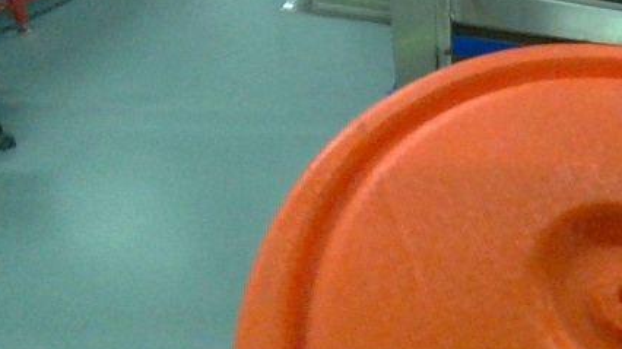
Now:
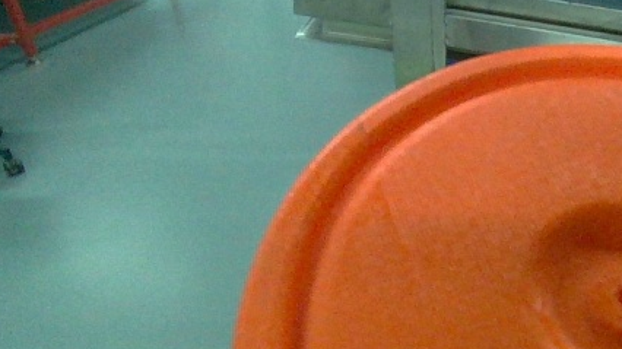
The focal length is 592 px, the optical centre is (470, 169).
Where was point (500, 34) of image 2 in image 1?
[510, 6]
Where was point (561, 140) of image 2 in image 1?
moved
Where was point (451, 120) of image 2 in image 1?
moved
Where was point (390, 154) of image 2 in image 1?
moved
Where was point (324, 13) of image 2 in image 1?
out of view
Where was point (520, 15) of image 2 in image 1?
out of view
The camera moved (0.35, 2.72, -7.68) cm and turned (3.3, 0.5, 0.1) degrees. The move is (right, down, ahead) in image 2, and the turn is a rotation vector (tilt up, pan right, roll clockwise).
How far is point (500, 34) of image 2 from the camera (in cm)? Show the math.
Same point in image 1: (510, 6)
Lens distortion: small
Without the rotation = (510, 6) rotated by (-3.3, -0.5, -0.1) degrees = (504, 42)
Parallax in y = 42 - 34 = 8 px, too small to triangulate
Depth ≈ 73.4 cm
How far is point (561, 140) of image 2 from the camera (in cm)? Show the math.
Same point in image 1: it moved, so can't triangulate
Depth ≈ 7.8 cm
